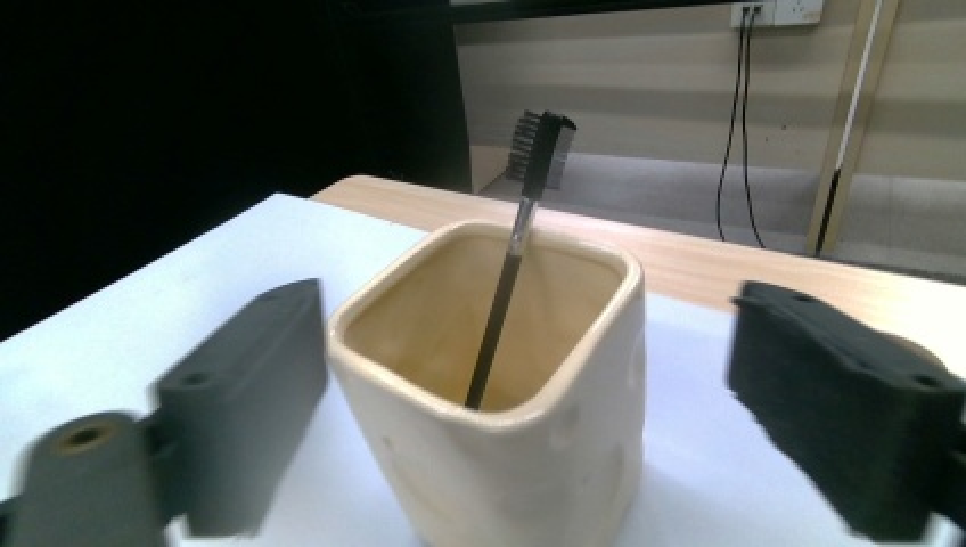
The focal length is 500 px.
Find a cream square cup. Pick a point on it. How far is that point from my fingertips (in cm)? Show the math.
Where the fingertips would meet: at (521, 301), depth ~ 11.2 cm
Cream square cup: at (513, 475), depth ~ 12.0 cm
Forward = object depth - fingertip depth = 12.0 - 11.2 = 0.8 cm
Right of the fingertips ~ -0.1 cm
Down from the fingertips ~ 4.3 cm
Distance = sqrt(forward**2 + right**2 + down**2) = sqrt(0.8**2 + (-0.1)**2 + 4.3**2) = 4.4 cm
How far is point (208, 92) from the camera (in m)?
1.01
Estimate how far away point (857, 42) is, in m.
1.02
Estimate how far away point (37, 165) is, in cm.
80.6
